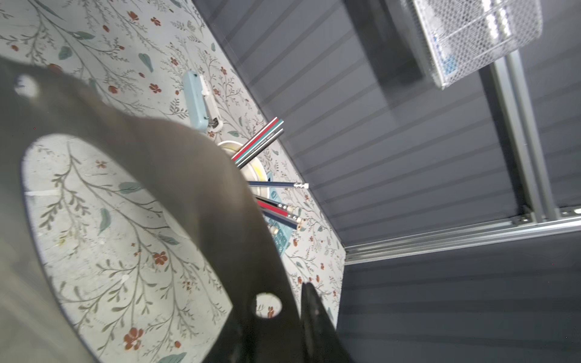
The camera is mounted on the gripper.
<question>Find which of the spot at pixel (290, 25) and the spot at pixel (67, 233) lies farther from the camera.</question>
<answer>spot at pixel (290, 25)</answer>
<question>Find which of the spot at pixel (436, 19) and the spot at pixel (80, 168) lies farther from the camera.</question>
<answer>spot at pixel (436, 19)</answer>
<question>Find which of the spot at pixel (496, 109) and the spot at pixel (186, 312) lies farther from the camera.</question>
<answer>spot at pixel (496, 109)</answer>
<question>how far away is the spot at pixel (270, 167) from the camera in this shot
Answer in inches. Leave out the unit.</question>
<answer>19.5</answer>
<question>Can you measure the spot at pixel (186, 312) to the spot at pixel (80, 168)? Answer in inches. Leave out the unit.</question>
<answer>7.9</answer>
